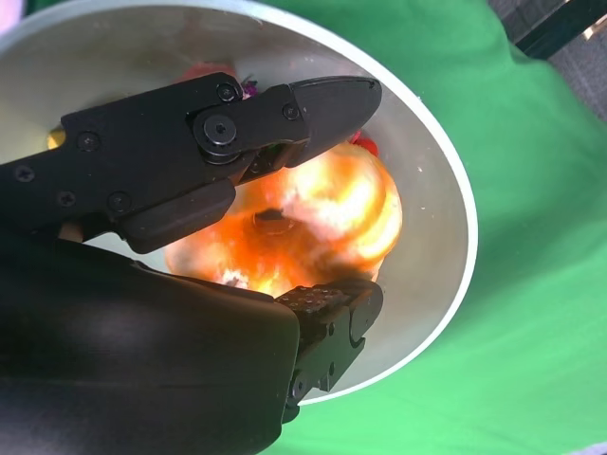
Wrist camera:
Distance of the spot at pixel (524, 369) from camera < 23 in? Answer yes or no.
yes

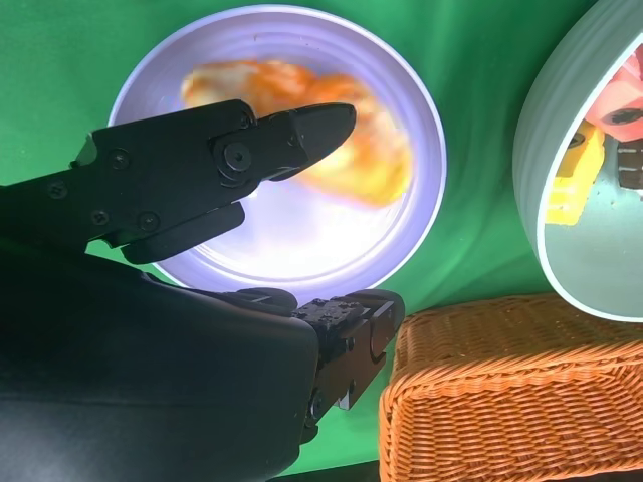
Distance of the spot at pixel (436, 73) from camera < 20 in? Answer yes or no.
yes

